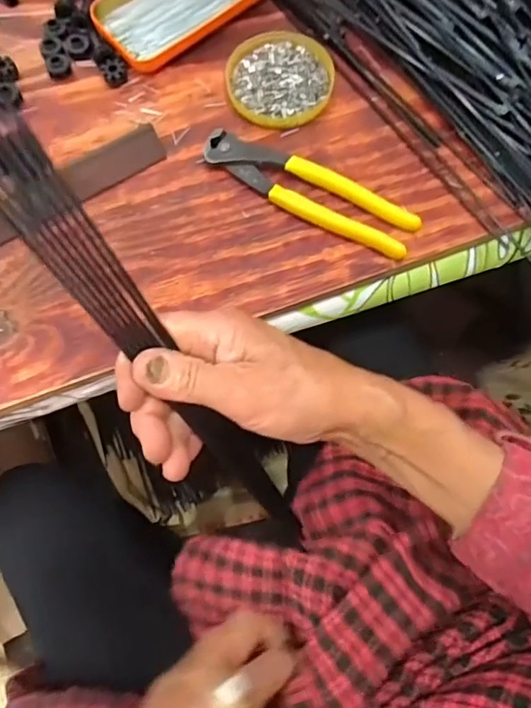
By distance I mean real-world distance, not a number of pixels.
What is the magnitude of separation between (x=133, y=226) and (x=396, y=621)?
324mm

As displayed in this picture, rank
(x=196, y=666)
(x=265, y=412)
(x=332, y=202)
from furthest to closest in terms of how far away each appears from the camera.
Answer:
(x=332, y=202)
(x=196, y=666)
(x=265, y=412)

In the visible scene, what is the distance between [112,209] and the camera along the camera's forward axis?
40.3 cm

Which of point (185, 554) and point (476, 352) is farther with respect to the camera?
point (476, 352)

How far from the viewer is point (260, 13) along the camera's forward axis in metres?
0.46

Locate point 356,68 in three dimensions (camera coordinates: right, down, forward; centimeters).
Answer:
(7.3, -23.1, 44.2)

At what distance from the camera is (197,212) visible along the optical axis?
1.332 ft

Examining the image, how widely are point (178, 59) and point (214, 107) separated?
5.7cm

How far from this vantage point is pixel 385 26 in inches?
17.14

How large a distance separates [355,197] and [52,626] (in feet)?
1.45

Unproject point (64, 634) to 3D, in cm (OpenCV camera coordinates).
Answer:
(-17.6, 24.5, 47.9)

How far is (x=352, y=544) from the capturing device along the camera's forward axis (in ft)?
1.25

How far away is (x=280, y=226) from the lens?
400 mm

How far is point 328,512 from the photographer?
0.42 meters

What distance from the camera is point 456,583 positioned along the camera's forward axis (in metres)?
0.38

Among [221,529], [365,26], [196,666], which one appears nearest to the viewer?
[196,666]

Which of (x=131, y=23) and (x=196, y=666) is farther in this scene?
(x=131, y=23)

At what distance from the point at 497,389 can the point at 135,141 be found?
0.68 m

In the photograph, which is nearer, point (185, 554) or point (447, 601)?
point (447, 601)

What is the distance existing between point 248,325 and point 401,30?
0.30 meters

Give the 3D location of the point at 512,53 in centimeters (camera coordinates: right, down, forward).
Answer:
(18.5, -22.5, 41.0)

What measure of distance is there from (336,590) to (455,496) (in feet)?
0.39

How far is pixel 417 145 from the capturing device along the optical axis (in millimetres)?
420
